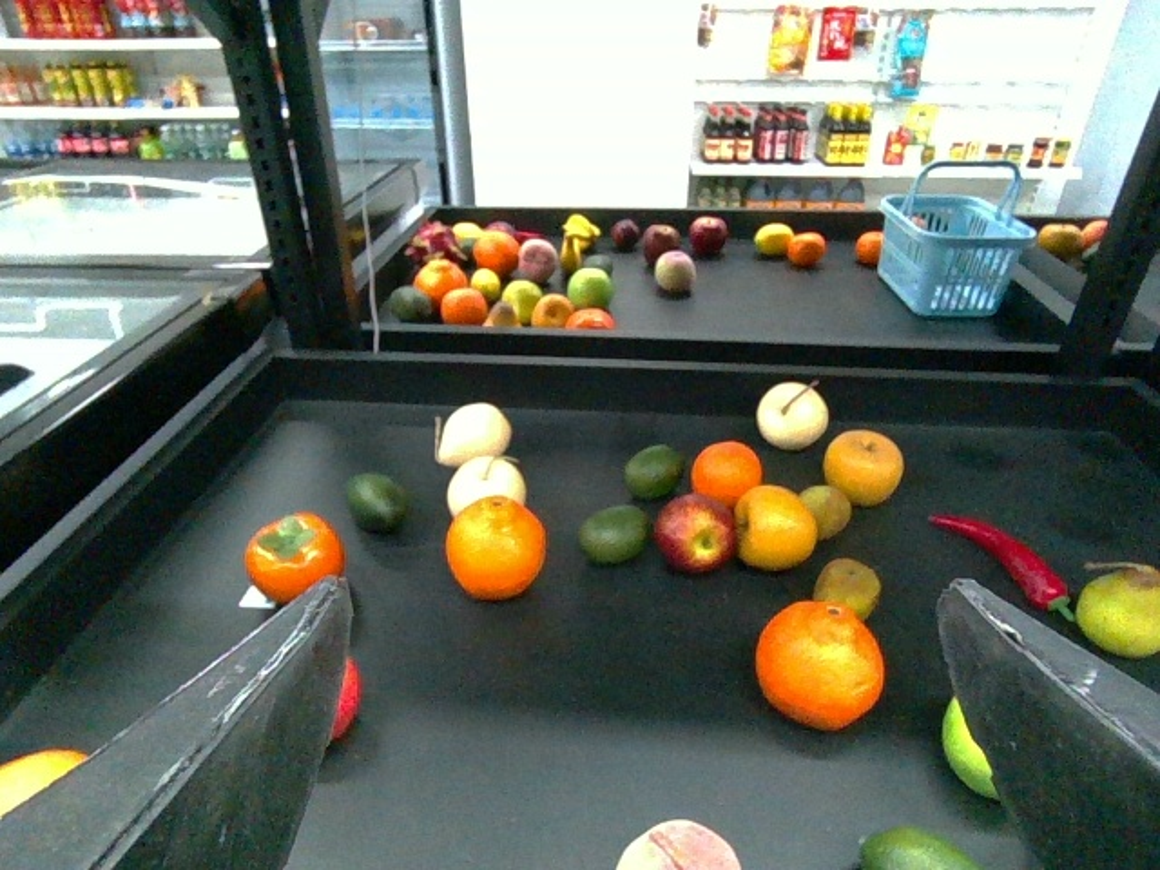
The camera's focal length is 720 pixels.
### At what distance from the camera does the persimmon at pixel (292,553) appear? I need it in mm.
678mm

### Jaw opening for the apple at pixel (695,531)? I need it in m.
0.078m

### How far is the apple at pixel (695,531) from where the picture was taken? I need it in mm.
711mm

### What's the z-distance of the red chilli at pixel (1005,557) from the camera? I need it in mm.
733mm

